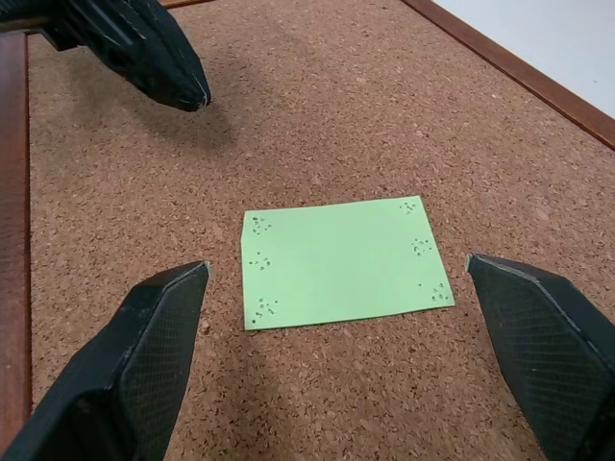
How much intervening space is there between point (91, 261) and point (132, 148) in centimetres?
6.4

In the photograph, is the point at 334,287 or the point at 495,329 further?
the point at 334,287

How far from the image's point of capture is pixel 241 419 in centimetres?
11.0

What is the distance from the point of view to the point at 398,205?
0.519 ft

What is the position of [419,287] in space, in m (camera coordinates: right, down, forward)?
(0.041, 0.020, 0.135)

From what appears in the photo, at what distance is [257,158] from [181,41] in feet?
0.19

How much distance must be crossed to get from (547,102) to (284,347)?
0.636 feet

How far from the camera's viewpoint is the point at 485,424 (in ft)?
0.36

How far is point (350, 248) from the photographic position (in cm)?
14.5

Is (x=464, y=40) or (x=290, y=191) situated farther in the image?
(x=464, y=40)

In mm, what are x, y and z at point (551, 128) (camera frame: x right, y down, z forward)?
(125, -52, 190)

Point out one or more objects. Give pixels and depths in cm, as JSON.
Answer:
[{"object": "green note", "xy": [342, 259], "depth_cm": 14.2}]

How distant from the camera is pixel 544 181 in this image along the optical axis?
167 mm

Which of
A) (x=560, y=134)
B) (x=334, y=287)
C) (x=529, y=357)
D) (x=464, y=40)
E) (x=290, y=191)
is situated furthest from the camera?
(x=464, y=40)

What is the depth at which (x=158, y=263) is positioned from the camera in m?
0.14

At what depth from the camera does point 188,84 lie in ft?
0.51

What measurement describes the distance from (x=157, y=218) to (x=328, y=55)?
5.89 inches

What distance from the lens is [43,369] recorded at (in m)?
0.12
